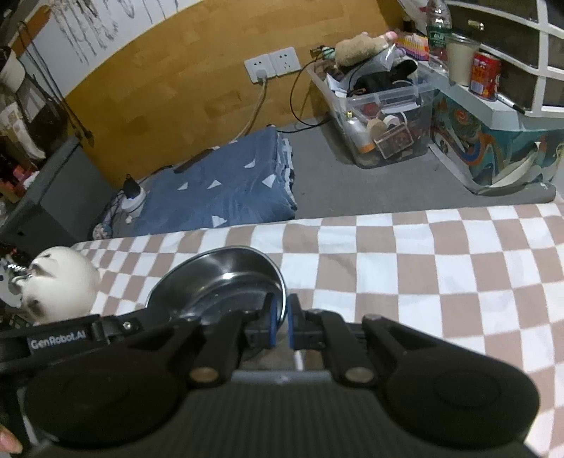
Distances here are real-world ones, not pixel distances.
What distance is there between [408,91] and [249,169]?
1.478 ft

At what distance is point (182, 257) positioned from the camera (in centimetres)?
32.2

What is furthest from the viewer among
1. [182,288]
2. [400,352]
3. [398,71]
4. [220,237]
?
[398,71]

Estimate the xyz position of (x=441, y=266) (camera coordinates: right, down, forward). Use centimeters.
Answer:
(14.4, 2.3, 20.6)

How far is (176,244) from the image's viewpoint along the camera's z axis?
341mm

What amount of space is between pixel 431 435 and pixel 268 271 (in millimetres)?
140

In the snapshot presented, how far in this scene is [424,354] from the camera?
0.198ft

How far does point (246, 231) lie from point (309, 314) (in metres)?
0.219

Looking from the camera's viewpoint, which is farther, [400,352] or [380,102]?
[380,102]

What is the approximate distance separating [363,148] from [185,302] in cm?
54.0

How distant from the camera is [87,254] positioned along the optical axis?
0.418 meters

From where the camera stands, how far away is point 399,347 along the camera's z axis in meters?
0.067

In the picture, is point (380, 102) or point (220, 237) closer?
point (220, 237)

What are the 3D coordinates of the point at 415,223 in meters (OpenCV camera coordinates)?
(0.133, -0.017, 0.241)

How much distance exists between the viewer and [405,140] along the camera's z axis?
1.808 feet

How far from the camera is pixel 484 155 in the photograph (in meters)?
0.385

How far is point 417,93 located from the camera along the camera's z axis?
0.432 metres

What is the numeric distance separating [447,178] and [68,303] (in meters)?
0.776

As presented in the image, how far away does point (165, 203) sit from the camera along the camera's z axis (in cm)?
72.4

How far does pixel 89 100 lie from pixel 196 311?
1062 millimetres

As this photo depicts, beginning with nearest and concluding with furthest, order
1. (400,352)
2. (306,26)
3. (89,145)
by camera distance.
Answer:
1. (400,352)
2. (306,26)
3. (89,145)

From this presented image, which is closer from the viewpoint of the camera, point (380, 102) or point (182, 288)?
point (182, 288)

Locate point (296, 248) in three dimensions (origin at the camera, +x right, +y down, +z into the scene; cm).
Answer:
(1.4, 0.7, 27.2)
